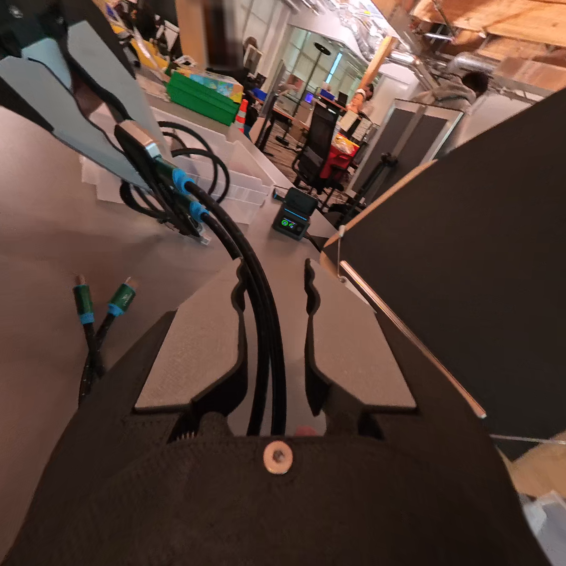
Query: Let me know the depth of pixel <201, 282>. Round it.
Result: 34 centimeters
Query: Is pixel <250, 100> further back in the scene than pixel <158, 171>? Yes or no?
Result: yes
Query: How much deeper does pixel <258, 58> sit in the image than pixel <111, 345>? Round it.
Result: 344 centimeters
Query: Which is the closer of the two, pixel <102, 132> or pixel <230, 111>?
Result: pixel <102, 132>
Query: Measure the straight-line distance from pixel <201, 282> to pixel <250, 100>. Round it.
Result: 436 centimeters
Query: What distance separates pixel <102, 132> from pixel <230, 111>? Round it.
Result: 114 centimeters
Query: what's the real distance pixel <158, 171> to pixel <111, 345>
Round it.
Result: 16 centimeters
